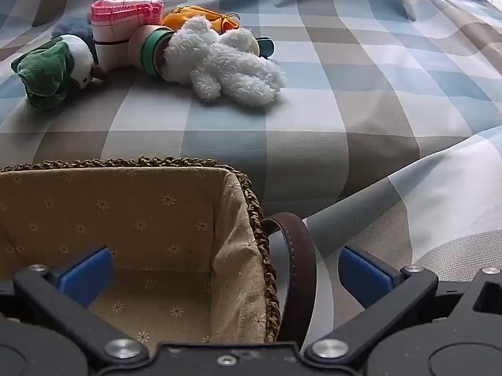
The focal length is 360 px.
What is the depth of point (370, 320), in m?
0.06
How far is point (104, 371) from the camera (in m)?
0.05
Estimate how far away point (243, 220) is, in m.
0.20
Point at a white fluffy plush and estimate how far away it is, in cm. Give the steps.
Pixel: (218, 64)
Edges: (166, 47), (285, 81)
Span in pixels = √((285 - 166)² + (81 - 47)²) = 124 px
Real span ≈ 11.0 cm
Depth = focal length · real span / span in pixels = 360 · 11.0 / 124 = 31.9 cm
